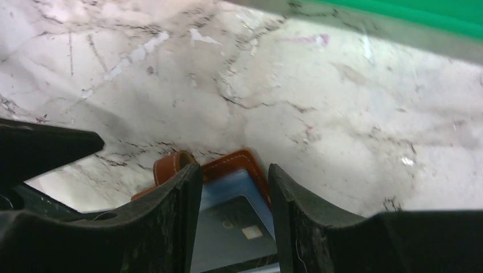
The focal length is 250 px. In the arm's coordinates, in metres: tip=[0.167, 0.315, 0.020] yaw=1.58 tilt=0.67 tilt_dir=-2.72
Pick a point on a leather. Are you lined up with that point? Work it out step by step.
Leather: pixel (238, 160)
Spot straight below the gripper: (235, 168)
Gap right in the image ≈ 0.002 m
Gap up in the image ≈ 0.004 m
Image right, in the arm's axes = (cos(yaw), sin(yaw)) = (cos(1.58), sin(1.58)) = (-0.009, 1.000)
Image up, in the arm's axes = (-sin(yaw), cos(yaw)) = (-1.000, -0.009)
Move = gap right × image right + gap up × image up = 0.002 × (-0.009, 1.000) + 0.004 × (-1.000, -0.009) = (-0.004, 0.002) m
New position = tip + move = (0.167, 0.315) + (-0.004, 0.002) = (0.163, 0.317) m
Distance to move = √((-0.004)² + 0.002²) = 0.004 m
Lined up (within 0.02 m)? 0.004 < 0.02, so yes
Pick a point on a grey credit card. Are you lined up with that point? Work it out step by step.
Grey credit card: pixel (235, 247)
Spot straight below the gripper: (235, 168)
Gap right in the image ≈ 0.000 m
Gap up in the image ≈ -0.055 m
Image right, in the arm's axes = (cos(yaw), sin(yaw)) = (cos(1.58), sin(1.58)) = (-0.009, 1.000)
Image up, in the arm's axes = (-sin(yaw), cos(yaw)) = (-1.000, -0.009)
Move = gap right × image right + gap up × image up = 0.000 × (-0.009, 1.000) + (-0.055) × (-1.000, -0.009) = (0.055, 0.000) m
New position = tip + move = (0.167, 0.315) + (0.055, 0.000) = (0.222, 0.315) m
Distance to move = √(0.055² + 0.000²) = 0.055 m
Lined up (within 0.02 m)? 0.055 ≥ 0.02, so no
